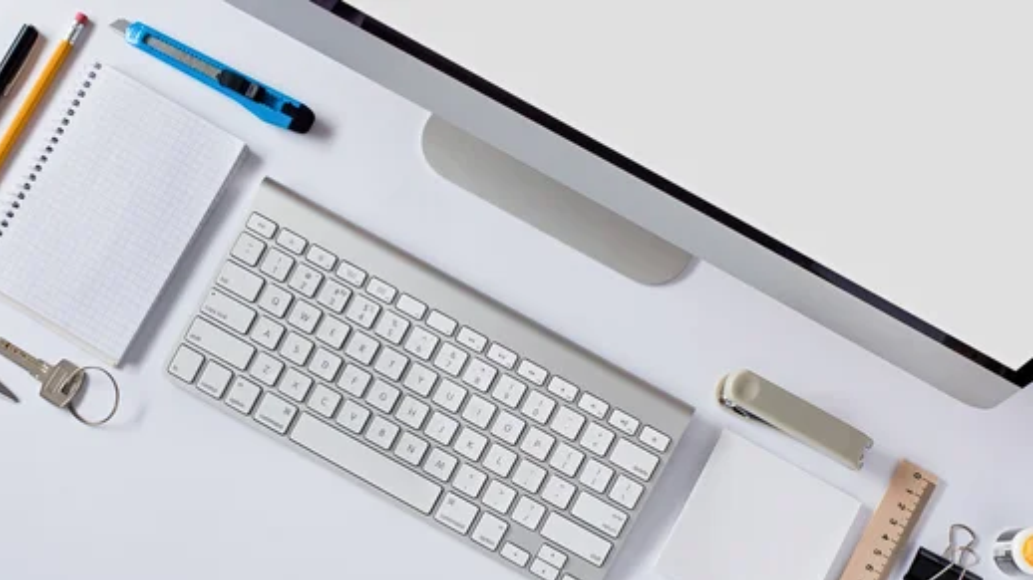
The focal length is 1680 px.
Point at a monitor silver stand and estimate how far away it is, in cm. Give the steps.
Location: (551, 206)
Edge pixels: (423, 136), (679, 276)
Size in pixels = √((679 − 423)² + (276 − 136)²) = 292 px
Physical size ≈ 17.0 cm
Depth = focal length × physical size / size in pixels = 1680 × 17.0 / 292 = 97.8 cm
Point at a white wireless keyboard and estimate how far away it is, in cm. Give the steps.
Location: (427, 393)
Edge pixels: (216, 278), (639, 509)
Size in pixels = √((639 − 216)² + (509 − 278)²) = 482 px
Physical size ≈ 27.9 cm
Depth = focal length × physical size / size in pixels = 1680 × 27.9 / 482 = 97.2 cm
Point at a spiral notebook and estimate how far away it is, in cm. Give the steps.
Location: (104, 208)
Edge pixels: (40, 315), (168, 100)
Size in pixels = √((168 − 40)² + (315 − 100)²) = 250 px
Physical size ≈ 14.6 cm
Depth = focal length × physical size / size in pixels = 1680 × 14.6 / 250 = 98.1 cm
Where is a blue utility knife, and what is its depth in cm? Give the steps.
Location: (220, 78)
Edge pixels: (112, 22), (312, 126)
Size in pixels = √((312 − 112)² + (126 − 22)²) = 225 px
Physical size ≈ 13.1 cm
Depth = focal length × physical size / size in pixels = 1680 × 13.1 / 225 = 97.8 cm
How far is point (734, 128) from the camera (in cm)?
83.0
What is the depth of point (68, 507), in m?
0.991
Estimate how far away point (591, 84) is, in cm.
82.9
